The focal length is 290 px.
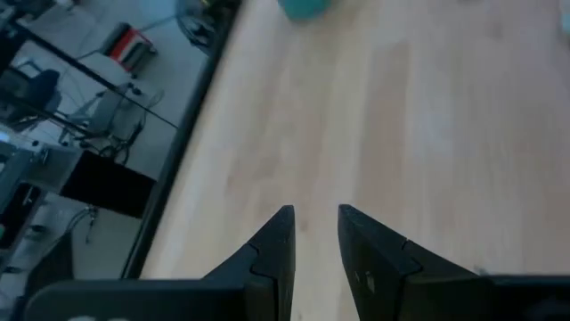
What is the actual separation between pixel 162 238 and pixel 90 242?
7.518ft

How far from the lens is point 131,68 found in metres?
3.203

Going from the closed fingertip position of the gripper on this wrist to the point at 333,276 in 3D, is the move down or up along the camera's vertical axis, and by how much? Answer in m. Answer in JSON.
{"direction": "down", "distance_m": 0.092}

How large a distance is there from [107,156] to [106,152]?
0.051m

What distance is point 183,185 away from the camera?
1.503 ft

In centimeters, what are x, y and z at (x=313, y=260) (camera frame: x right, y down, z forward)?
(2.7, 10.1, 29.9)

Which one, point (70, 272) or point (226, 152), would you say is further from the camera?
point (70, 272)

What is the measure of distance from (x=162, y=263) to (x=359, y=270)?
396mm

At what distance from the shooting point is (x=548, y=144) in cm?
24.1

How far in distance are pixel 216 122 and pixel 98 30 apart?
16.087 feet

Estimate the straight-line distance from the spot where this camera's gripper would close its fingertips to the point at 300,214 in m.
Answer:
0.225

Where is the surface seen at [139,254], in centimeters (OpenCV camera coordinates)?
(-22.0, 13.5, 42.5)

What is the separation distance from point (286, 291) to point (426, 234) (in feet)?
0.729

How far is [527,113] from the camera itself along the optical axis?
25.9 cm

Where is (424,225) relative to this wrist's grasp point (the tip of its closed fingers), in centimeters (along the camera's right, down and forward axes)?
(11.5, 3.7, 15.2)

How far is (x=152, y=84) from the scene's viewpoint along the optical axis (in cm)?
293.1

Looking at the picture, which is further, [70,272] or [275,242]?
[70,272]

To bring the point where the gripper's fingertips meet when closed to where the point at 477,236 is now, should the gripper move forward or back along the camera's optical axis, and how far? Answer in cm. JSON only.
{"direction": "forward", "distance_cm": 12.8}

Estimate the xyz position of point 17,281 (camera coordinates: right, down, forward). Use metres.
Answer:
(-2.380, 1.035, 2.520)

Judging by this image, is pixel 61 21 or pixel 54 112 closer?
pixel 54 112

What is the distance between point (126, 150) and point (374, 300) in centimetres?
294.3

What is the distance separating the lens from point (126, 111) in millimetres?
2962

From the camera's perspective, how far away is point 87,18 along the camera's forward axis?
4.158 metres

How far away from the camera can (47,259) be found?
7.996ft

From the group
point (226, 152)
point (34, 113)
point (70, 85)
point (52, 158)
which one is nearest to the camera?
point (226, 152)

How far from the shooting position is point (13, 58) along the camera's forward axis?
91.24 inches

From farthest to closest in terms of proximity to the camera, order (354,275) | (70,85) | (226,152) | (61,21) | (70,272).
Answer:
(61,21) → (70,85) → (70,272) → (226,152) → (354,275)
